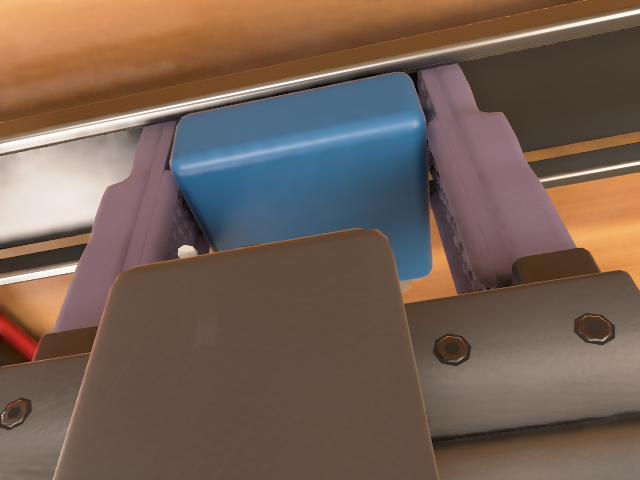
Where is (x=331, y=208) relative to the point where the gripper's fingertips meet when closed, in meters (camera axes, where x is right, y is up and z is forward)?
(0.007, -0.024, -0.022)

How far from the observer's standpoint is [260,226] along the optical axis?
136 mm

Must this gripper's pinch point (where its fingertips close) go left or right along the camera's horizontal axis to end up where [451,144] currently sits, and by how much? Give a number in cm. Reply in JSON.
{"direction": "right", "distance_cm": 3.2}

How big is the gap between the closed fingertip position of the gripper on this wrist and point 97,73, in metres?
0.063

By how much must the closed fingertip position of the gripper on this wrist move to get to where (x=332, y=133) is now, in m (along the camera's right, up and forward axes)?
(0.007, -0.009, -0.037)

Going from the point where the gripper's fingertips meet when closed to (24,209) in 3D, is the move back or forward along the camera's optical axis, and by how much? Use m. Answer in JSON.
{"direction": "forward", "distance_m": 0.023}

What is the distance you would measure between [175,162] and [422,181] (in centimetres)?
5.8

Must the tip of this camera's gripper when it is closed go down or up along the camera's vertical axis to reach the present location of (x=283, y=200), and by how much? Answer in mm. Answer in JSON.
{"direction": "down", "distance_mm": 22}

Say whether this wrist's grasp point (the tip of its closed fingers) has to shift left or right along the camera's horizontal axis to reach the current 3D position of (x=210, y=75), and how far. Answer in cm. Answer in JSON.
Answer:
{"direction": "left", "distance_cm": 2.8}

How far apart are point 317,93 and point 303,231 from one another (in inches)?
1.37

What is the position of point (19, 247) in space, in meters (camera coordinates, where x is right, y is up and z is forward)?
(-0.117, -0.003, 0.208)

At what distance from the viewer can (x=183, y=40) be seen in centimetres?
15.0

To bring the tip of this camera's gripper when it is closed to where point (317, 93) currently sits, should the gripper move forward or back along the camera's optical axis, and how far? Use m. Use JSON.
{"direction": "back", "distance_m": 0.027}

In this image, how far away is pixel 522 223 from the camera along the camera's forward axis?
0.094 m

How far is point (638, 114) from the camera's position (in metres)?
0.165

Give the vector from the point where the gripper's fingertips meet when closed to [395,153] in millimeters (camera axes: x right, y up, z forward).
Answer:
(21, -12, -34)

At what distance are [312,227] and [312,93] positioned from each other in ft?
0.109

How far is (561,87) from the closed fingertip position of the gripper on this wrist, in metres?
0.076

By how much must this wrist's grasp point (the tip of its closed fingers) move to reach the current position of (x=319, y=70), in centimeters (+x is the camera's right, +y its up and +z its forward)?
(0.4, 1.1, -1.9)

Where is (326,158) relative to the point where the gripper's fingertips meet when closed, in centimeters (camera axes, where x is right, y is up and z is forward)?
(0.6, -1.4, -3.4)
